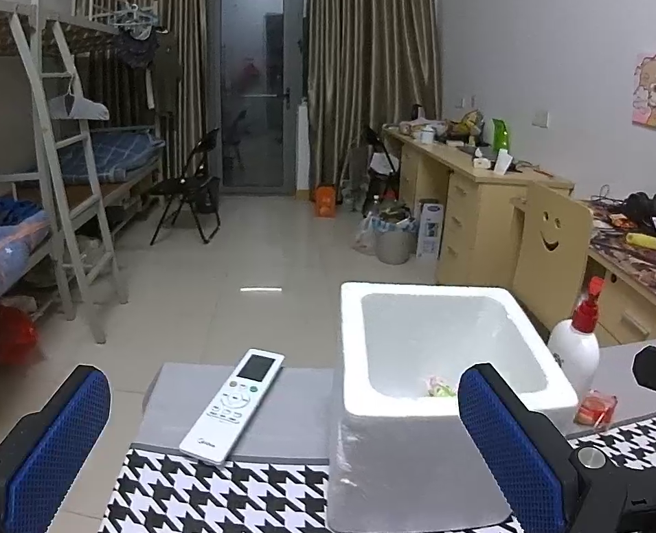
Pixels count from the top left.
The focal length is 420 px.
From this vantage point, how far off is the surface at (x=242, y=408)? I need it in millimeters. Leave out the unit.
438
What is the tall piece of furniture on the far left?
A bunk bed with a ladder
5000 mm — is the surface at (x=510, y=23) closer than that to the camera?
yes
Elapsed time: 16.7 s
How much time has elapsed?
16.7 seconds have elapsed.
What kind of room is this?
A dorm room
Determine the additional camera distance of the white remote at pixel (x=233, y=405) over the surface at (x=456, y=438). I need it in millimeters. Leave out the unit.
176
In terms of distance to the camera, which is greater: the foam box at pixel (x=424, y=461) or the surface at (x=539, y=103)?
surface at (x=539, y=103)
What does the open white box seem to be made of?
Styrofoam
